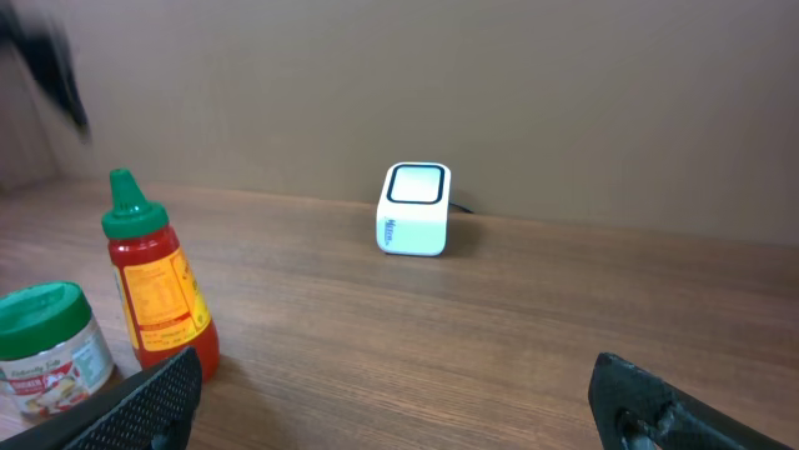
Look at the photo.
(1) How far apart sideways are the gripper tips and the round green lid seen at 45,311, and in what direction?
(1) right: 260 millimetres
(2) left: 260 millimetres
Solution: 2
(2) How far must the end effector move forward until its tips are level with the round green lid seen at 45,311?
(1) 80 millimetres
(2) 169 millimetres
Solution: 2
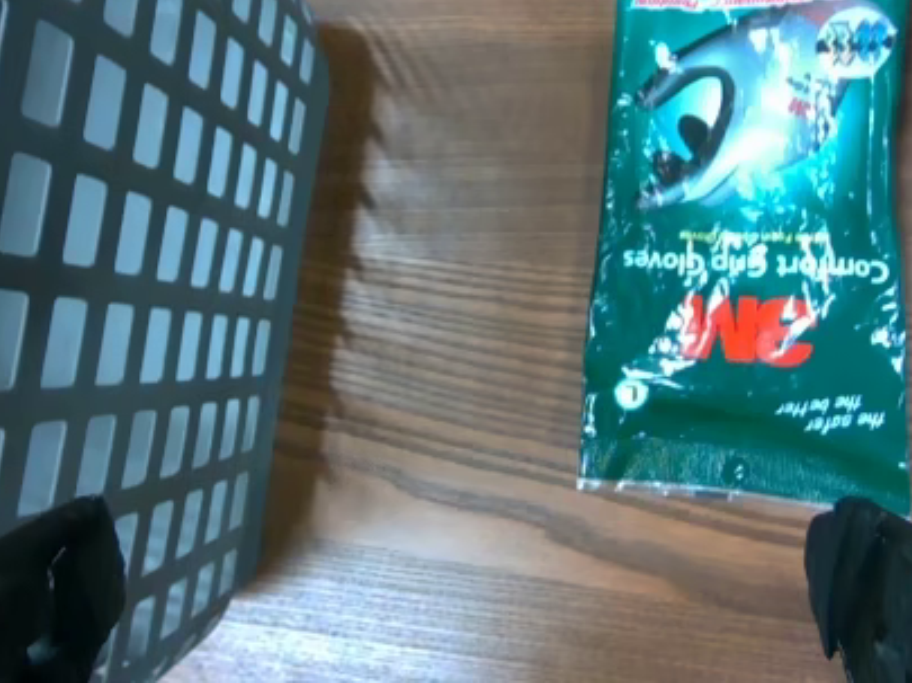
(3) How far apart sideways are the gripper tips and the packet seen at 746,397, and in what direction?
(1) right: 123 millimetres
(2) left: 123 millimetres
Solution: 1
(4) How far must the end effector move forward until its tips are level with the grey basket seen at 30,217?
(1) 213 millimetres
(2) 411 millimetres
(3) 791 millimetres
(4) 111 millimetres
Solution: 4
